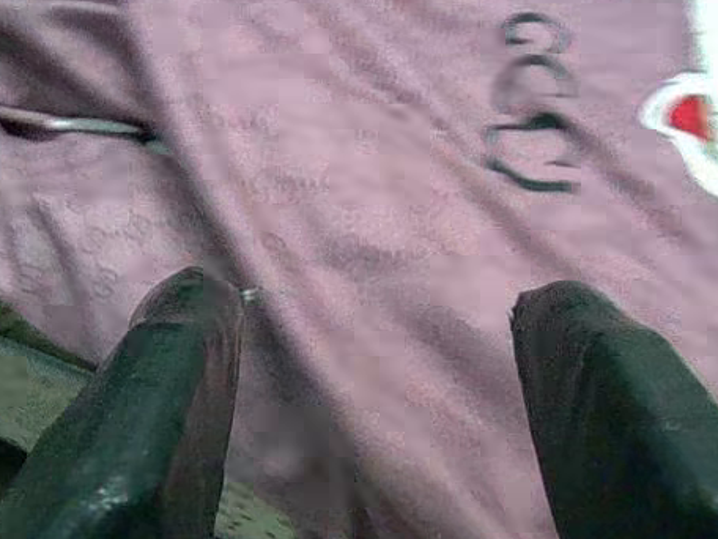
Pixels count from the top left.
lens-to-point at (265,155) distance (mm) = 259
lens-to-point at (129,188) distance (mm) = 250
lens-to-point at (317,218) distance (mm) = 235
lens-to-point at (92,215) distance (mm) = 246
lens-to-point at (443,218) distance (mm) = 242
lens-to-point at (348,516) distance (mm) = 191
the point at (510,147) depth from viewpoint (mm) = 291
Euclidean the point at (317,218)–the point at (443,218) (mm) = 47
